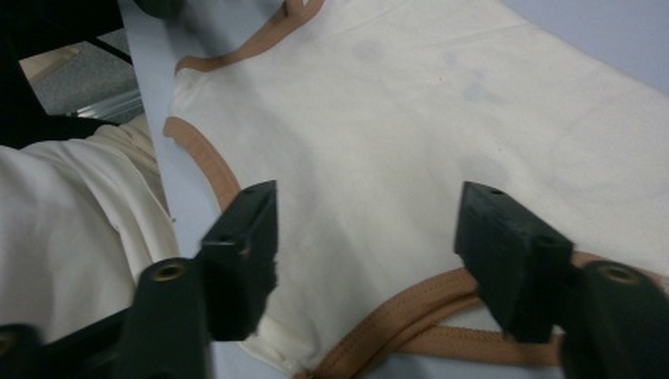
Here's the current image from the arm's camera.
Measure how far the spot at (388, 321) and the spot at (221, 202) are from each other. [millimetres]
97 mm.
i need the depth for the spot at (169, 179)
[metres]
0.193 m.
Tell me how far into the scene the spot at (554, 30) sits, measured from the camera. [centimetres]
21.6 cm.
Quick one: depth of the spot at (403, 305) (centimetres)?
13.8 cm.
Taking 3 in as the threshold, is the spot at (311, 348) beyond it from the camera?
Yes.
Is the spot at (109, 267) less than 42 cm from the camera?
Yes.
